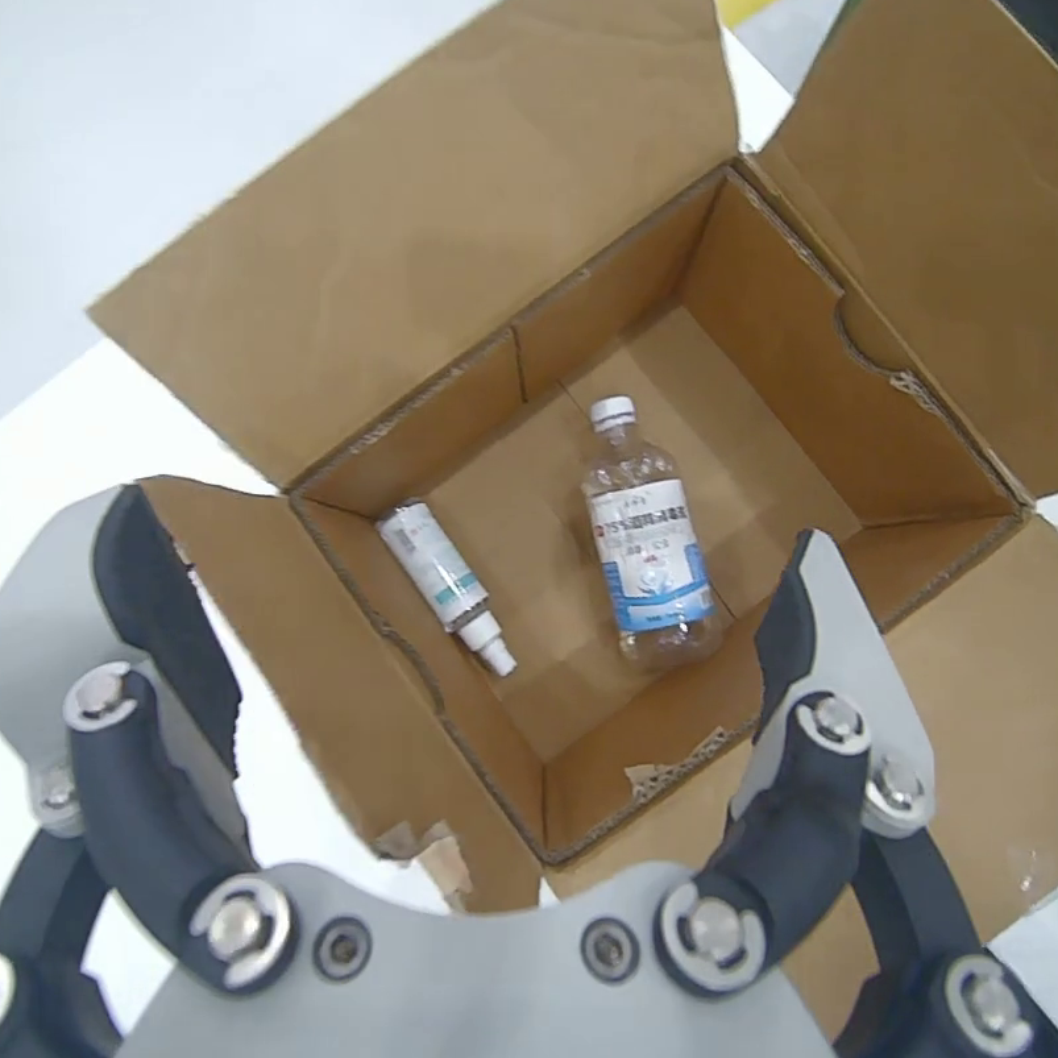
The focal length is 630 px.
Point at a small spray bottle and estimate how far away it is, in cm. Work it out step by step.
Pixel: (440, 584)
Edge pixels: (396, 510), (509, 674)
Size in pixels = sqrt((509 - 396)^2 + (674 - 510)^2) = 199 px
True size: about 13.7 cm
Distance from the camera = focal length * true size / size in pixels = 630 * 13.7 / 199 = 43.4 cm
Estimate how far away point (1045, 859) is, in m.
0.245
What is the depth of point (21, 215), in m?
1.222
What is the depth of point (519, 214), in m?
0.300
